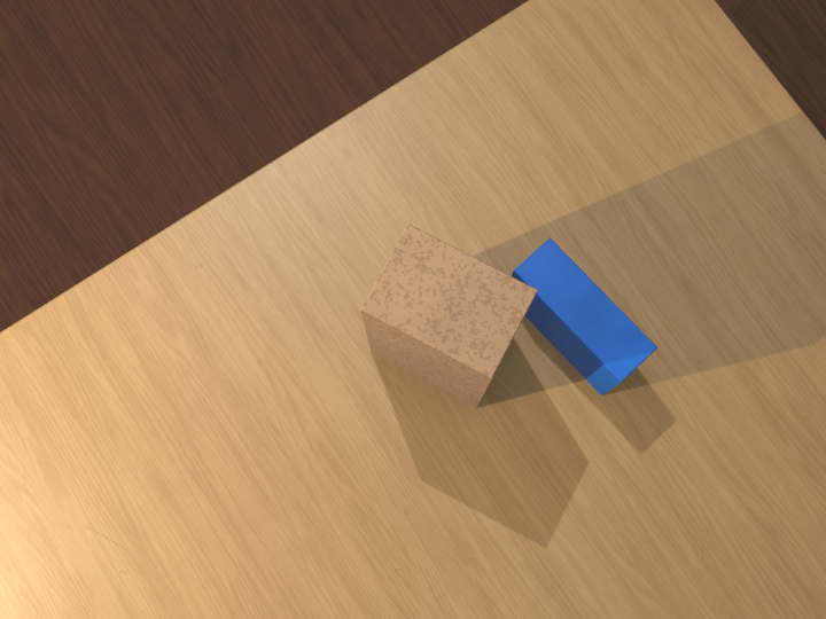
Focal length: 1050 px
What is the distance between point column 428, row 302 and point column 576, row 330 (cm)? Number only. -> 16
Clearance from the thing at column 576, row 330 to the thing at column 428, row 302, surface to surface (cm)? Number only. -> 2
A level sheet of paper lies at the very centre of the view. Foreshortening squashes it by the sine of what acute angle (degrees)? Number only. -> 78
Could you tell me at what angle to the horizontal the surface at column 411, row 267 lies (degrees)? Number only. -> 0
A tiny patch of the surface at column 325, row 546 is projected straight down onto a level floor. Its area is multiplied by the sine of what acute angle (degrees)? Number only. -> 90
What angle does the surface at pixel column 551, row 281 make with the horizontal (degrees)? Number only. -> 0
